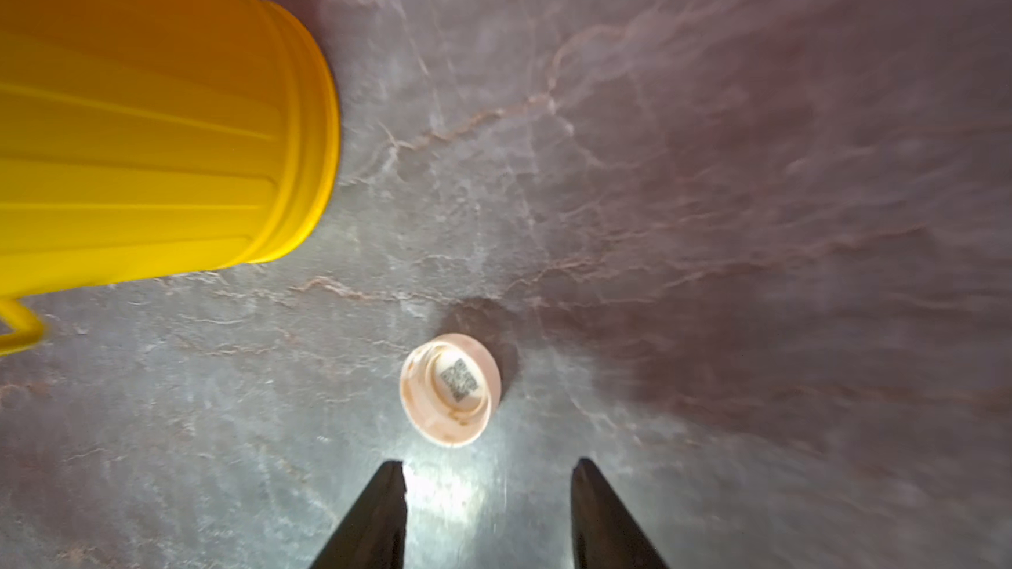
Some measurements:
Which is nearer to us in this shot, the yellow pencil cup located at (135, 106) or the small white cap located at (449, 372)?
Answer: yellow pencil cup
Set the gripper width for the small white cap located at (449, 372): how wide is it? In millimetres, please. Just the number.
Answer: 35
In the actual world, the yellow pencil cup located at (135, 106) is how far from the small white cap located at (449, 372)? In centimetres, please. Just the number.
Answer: 10.6
